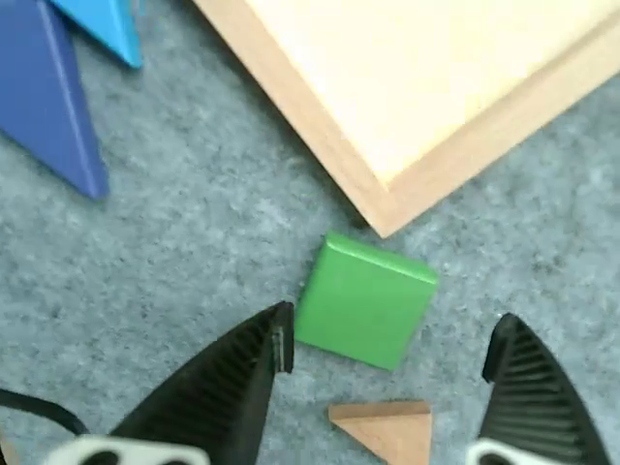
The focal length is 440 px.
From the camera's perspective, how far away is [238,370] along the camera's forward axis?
96mm

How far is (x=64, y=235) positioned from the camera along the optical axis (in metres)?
0.134

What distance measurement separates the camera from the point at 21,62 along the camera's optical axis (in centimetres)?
10.6

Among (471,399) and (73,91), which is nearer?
(73,91)

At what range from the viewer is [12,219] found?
132 millimetres

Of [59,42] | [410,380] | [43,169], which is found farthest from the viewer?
[410,380]

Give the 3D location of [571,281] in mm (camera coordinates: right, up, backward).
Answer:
(78, -15, -137)

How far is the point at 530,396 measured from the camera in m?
0.087

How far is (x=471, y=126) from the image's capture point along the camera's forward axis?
0.373 feet

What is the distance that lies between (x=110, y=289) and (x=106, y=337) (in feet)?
0.063

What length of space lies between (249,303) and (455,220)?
0.070m

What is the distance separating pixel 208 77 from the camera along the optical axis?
4.57 inches

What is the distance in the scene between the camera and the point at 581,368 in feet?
0.488

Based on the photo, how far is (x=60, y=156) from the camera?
0.115 meters

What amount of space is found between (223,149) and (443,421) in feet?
0.399

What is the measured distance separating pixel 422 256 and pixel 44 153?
109 millimetres

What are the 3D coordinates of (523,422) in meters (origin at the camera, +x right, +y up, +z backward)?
(0.037, -0.035, -0.081)

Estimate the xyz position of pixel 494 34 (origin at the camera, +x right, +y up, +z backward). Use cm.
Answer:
(4.3, 4.9, -10.9)

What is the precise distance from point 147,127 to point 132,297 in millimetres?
56

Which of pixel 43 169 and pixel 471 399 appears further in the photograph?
pixel 471 399

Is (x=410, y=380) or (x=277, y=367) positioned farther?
(x=410, y=380)

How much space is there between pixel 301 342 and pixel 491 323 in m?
0.063

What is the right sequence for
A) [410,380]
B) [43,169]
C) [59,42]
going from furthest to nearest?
[410,380] → [43,169] → [59,42]
